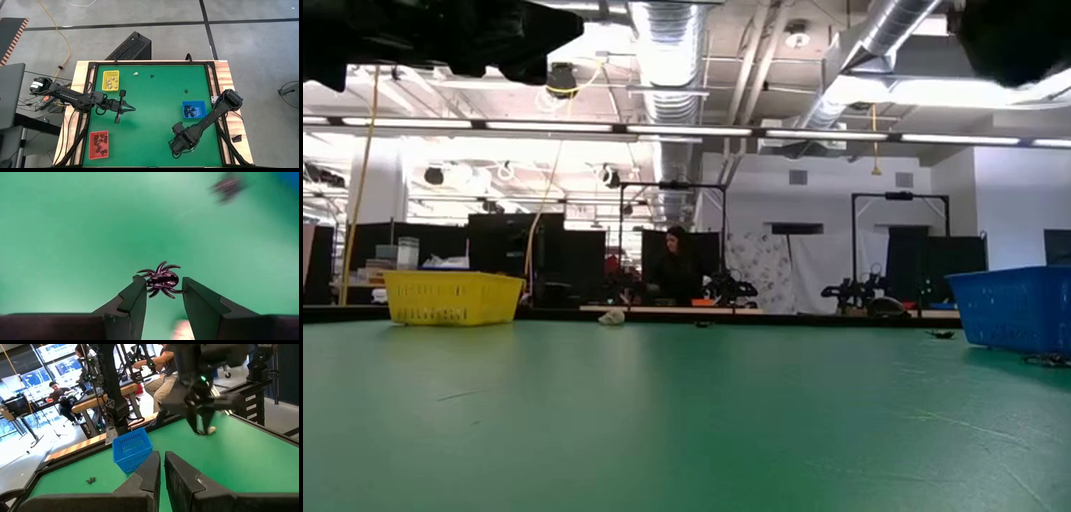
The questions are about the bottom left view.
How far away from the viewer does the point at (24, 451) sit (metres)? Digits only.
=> 3.175
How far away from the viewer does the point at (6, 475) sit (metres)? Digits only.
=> 2.481
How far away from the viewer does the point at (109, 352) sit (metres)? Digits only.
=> 0.508
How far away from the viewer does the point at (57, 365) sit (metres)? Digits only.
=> 3.331
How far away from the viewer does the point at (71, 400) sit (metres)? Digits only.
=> 3.311
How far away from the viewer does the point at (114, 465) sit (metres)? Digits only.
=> 0.534
